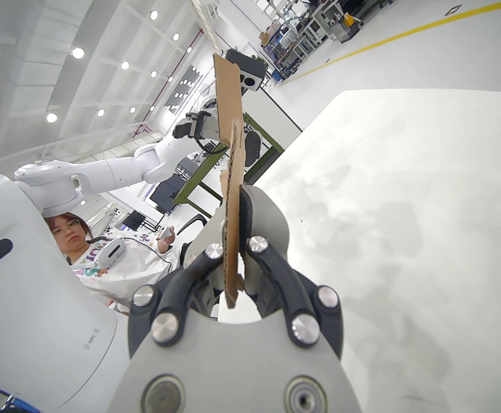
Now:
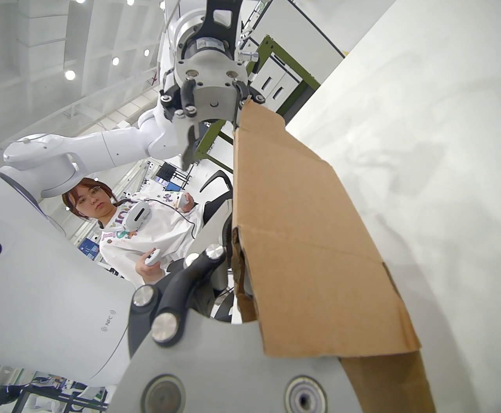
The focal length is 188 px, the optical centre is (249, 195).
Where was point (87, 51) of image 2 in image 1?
[74, 100]
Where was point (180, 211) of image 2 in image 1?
[156, 251]
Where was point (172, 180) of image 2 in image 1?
[139, 229]
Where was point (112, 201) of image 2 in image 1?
[87, 237]
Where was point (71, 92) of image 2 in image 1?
[48, 133]
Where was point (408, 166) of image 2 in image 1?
[339, 193]
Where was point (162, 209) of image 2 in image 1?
[138, 247]
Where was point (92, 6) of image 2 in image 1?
[88, 63]
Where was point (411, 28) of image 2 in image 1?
[341, 117]
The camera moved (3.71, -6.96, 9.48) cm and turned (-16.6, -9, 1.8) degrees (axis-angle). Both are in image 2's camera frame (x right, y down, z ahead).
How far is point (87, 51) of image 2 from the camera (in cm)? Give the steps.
Match in image 1: (74, 100)
Lens distortion: too large to triangulate
Depth ≈ 375.4 cm
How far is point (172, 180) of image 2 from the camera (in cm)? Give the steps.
Match in image 1: (139, 229)
Lens distortion: small
Corrected for the turn = (139, 229) rotated by (16.6, 9, -1.8) degrees = (177, 176)
Parallax in x = 177 - 172 = 5 px, too small to triangulate
Depth ≈ 476.9 cm
